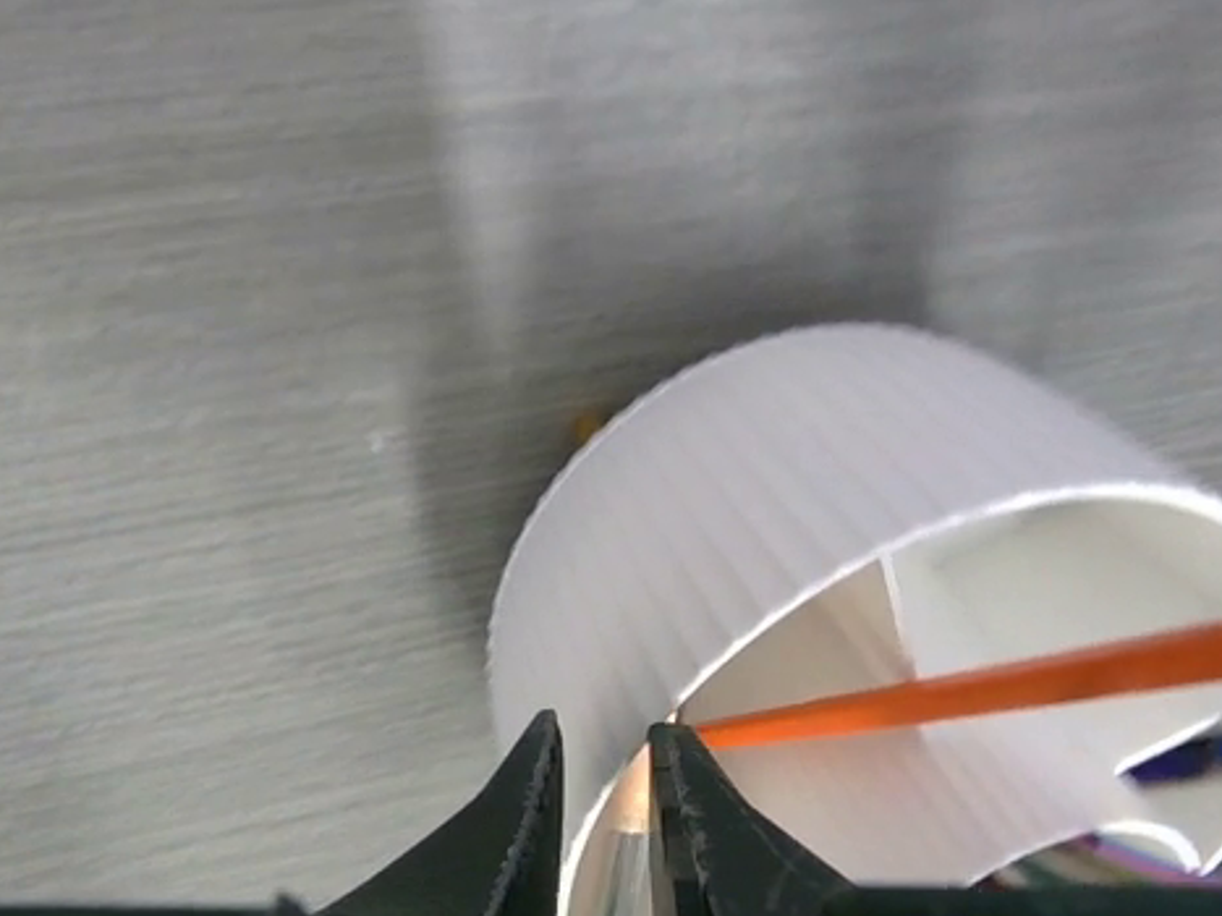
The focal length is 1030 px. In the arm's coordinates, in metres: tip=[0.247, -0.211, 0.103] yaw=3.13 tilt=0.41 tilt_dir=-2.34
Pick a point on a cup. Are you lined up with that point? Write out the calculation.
Cup: at (843, 495)
Spot straight below the gripper: (585, 671)
Error right in the image ≈ 0.041 m
Error up in the image ≈ 0.026 m
Image right, in the arm's axes = (cos(yaw), sin(yaw)) = (cos(3.13), sin(3.13)) = (-1.000, 0.012)
Image up, in the arm's axes = (-sin(yaw), cos(yaw)) = (-0.012, -1.000)
Move = error right × image right + error up × image up = 0.041 × (-1.000, 0.012) + 0.026 × (-0.012, -1.000) = (-0.041, -0.026) m
New position = tip + move = (0.247, -0.211) + (-0.041, -0.026) = (0.206, -0.237) m
Distance to move = √((-0.041)² + (-0.026)²) = 0.049 m
Lined up (within 0.02 m)? 0.049 ≥ 0.02, so no
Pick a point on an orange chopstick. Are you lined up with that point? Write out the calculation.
Orange chopstick: at (1105, 671)
Spot straight below the gripper: (585, 671)
Error right in the image ≈ 0.047 m
Error up in the image ≈ 0.029 m
Image right, in the arm's axes = (cos(yaw), sin(yaw)) = (cos(3.13), sin(3.13)) = (-1.000, 0.012)
Image up, in the arm's axes = (-sin(yaw), cos(yaw)) = (-0.012, -1.000)
Move = error right × image right + error up × image up = 0.047 × (-1.000, 0.012) + 0.029 × (-0.012, -1.000) = (-0.047, -0.028) m
New position = tip + move = (0.247, -0.211) + (-0.047, -0.028) = (0.200, -0.239) m
Distance to move = √((-0.047)² + (-0.028)²) = 0.055 m
Lined up (within 0.02 m)? 0.055 ≥ 0.02, so no
